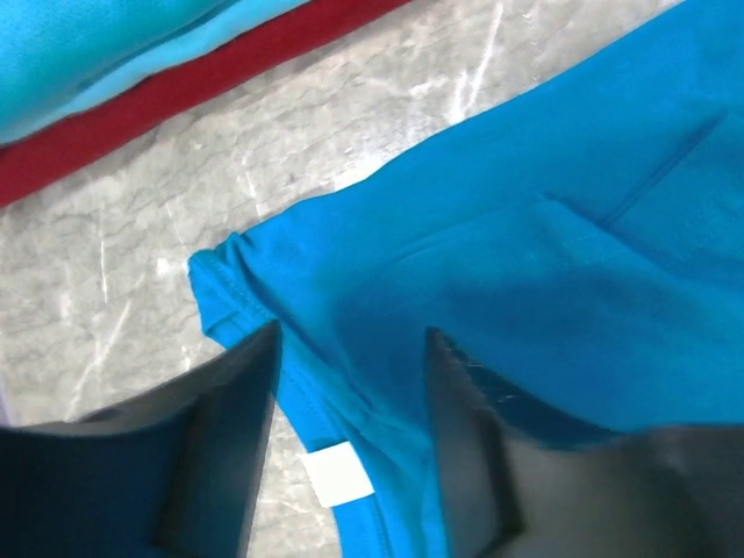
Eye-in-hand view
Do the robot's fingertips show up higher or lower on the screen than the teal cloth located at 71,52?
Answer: Lower.
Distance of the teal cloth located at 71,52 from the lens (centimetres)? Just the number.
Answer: 12.5
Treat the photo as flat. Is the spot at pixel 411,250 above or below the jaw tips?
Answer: Above.
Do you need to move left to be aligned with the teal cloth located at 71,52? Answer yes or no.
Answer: Yes.
